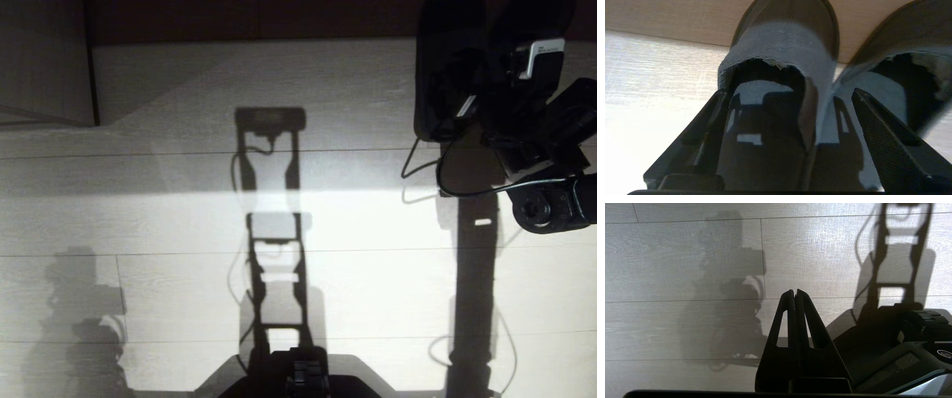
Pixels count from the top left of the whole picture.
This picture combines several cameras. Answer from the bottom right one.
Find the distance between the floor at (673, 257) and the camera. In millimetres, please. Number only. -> 431
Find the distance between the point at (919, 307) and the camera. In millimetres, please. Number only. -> 465
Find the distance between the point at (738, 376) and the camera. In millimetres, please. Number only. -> 568
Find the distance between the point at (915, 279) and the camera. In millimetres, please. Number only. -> 439
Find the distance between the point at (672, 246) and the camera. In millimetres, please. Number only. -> 421
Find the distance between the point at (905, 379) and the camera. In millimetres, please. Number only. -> 270
